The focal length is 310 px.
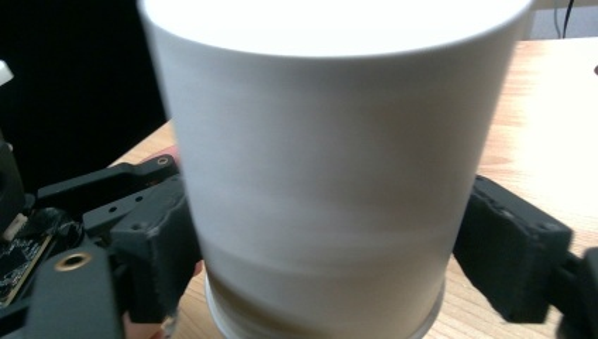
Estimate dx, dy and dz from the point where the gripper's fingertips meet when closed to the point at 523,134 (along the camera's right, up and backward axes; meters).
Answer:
(0.196, 0.038, -0.164)

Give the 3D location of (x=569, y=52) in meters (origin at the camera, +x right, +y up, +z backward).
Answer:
(0.314, 0.135, -0.354)

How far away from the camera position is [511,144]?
0.270 meters

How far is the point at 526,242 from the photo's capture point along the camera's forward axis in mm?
64

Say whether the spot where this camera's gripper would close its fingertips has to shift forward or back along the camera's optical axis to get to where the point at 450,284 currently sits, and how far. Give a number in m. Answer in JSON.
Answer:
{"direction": "forward", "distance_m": 0.083}

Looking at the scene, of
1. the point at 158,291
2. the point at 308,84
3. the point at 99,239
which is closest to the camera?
the point at 308,84

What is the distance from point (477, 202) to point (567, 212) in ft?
0.648

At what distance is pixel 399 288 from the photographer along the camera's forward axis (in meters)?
0.067

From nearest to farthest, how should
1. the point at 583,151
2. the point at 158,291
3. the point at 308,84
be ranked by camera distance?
the point at 308,84 → the point at 158,291 → the point at 583,151

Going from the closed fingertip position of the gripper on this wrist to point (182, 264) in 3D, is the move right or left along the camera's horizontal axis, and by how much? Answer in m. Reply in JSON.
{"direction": "left", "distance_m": 0.035}

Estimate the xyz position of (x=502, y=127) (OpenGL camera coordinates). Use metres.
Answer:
(0.194, 0.039, -0.289)

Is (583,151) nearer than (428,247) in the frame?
No

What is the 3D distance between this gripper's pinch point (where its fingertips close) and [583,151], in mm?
259

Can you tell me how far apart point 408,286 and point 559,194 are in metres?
0.228

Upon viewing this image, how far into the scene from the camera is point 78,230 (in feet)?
0.405

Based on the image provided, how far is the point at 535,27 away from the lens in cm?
127.7

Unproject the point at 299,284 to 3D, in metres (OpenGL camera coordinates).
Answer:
(0.000, -0.024, -0.063)

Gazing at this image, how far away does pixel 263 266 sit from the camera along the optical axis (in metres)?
0.062

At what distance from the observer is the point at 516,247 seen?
0.217ft

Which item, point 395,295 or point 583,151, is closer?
point 395,295

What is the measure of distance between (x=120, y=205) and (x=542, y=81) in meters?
0.407

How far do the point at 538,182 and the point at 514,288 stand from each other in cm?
21.8

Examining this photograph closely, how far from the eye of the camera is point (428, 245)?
6.4 cm

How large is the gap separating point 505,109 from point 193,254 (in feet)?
1.122

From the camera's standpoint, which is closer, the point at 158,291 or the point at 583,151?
the point at 158,291

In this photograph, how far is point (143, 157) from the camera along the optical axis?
434mm

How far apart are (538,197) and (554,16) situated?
1.369 meters
